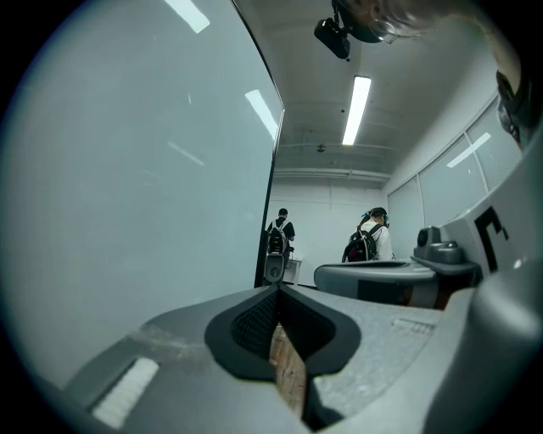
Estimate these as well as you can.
**What is the Euclidean distance between the spot at x=165, y=219 and the spot at x=194, y=154 in m?**
0.13 metres or so.

**How far into the scene is the spot at x=306, y=112, counting from the camera in m?**
Close to 2.23 metres.

**Along the optical axis, what's the offset from the spot at x=273, y=125 to the spot at x=292, y=160 in m?**
Roughly 2.86 metres farther from the camera.

**How far away does the spot at x=165, y=219 sit from the point where this was shot in m?**
The spot at x=165, y=219 sits about 0.17 metres away.

**Please report the distance between the lens and the spot at x=309, y=223. (in m)**
The spot at x=309, y=223 sits about 3.19 metres away.

**what is distance of the spot at x=350, y=177 to the camera
(in m)**
I'd say 2.86 metres.

